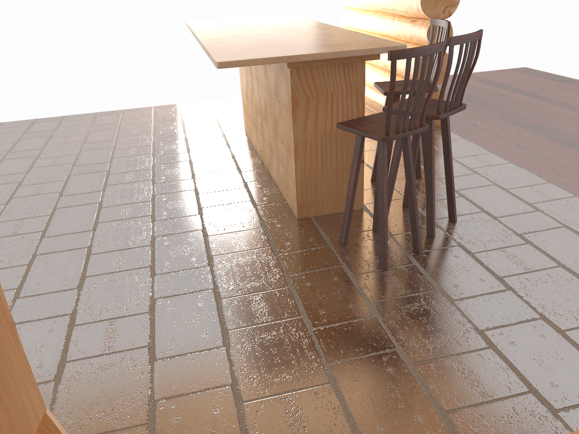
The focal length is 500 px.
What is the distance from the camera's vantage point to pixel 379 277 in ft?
10.0

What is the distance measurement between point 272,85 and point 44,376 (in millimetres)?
2630

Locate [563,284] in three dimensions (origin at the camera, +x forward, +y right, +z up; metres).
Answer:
(2.89, 1.58, -0.39)

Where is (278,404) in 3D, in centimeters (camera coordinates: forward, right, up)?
(220, -5, -82)

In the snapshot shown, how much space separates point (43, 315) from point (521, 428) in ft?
8.27

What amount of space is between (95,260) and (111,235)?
360 millimetres

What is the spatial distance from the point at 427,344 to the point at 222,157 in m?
3.31

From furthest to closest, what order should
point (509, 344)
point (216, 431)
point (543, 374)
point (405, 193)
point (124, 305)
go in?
point (405, 193)
point (124, 305)
point (509, 344)
point (543, 374)
point (216, 431)

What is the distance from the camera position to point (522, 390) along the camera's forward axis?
7.22ft

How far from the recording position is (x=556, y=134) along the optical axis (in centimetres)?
532

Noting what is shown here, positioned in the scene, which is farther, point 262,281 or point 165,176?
point 165,176

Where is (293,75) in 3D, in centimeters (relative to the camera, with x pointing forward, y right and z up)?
(337, 3, 95)

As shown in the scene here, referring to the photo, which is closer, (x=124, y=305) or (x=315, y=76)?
(x=124, y=305)

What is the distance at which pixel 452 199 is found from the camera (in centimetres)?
359

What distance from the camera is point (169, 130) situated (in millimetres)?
6271

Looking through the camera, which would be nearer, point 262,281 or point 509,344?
point 509,344

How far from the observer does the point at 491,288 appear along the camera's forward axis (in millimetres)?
2894

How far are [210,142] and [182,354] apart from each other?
3578 mm

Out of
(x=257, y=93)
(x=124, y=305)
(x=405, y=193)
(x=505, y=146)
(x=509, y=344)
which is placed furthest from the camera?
(x=505, y=146)

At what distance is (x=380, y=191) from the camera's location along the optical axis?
2996mm

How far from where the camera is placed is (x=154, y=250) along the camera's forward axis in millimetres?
3510

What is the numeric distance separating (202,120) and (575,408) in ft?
18.0

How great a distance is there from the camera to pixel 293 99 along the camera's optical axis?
3.44m
